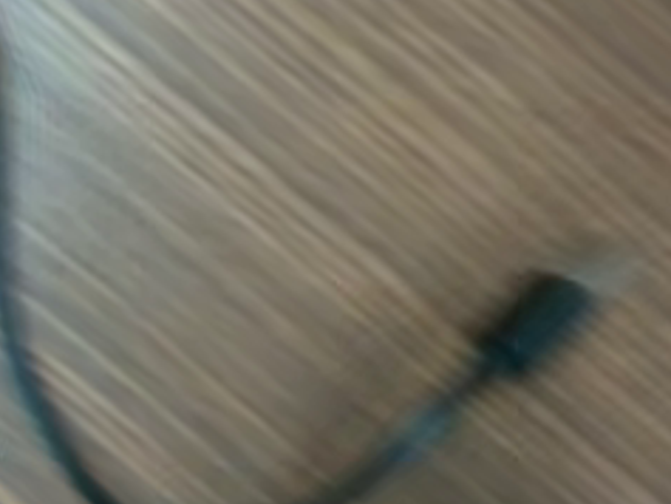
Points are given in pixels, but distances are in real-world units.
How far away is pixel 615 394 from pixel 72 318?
10.0 cm

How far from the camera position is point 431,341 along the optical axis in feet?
0.563

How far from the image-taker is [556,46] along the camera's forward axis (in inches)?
7.26

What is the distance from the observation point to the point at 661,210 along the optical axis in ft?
0.611

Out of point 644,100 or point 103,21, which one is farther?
point 644,100

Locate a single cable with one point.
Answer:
(1, 278)

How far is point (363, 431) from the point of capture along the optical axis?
167 mm

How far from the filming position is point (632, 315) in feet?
0.598

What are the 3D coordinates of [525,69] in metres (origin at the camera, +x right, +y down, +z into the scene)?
(0.034, -0.034, 0.182)

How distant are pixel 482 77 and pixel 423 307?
0.045m

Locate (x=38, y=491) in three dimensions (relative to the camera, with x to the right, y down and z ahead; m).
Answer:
(-0.050, 0.041, 0.150)

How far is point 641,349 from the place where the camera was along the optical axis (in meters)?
0.182

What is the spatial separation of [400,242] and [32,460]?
0.076 m

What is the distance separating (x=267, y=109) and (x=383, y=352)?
49mm

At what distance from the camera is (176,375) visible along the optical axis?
0.159 m

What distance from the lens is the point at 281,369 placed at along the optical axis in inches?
6.45
